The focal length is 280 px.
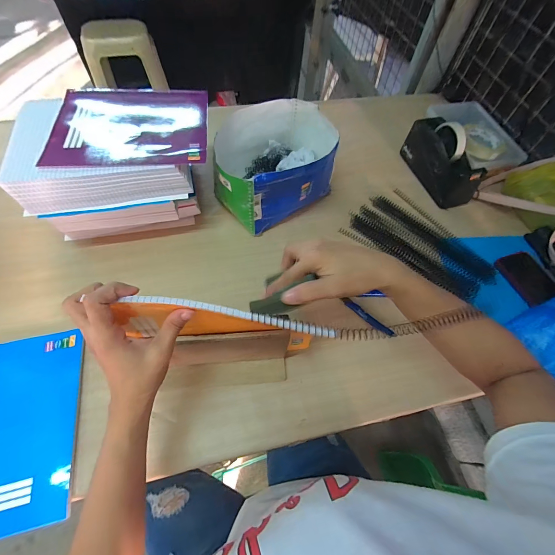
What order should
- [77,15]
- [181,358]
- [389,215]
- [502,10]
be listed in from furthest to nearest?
[77,15], [502,10], [389,215], [181,358]

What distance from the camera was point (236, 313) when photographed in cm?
28.5

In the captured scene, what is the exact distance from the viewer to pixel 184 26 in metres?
2.106

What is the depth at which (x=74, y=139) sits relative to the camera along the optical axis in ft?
1.580

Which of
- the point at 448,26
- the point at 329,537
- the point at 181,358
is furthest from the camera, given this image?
the point at 448,26

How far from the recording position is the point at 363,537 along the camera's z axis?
20.6cm

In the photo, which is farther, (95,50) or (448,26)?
(95,50)

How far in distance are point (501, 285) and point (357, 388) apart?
14.56 inches

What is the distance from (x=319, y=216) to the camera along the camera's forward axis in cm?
64.5

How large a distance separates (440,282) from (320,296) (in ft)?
1.317

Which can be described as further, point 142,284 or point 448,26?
point 448,26

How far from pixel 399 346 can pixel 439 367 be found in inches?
2.60

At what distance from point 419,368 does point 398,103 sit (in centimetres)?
101.5

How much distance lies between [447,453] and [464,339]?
3.938 ft

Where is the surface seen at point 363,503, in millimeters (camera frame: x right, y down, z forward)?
(70, 186, 234)

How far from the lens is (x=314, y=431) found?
0.430m

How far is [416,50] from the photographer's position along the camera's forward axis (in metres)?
0.971

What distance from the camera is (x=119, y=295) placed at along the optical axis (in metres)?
0.277

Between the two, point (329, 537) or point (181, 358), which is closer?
point (329, 537)

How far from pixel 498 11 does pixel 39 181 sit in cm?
118.1

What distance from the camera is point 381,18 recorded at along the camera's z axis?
1.198 metres

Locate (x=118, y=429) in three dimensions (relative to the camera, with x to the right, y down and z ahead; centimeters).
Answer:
(-16.2, 15.6, 29.2)

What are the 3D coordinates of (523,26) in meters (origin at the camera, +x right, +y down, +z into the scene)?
(0.624, -0.638, 0.724)
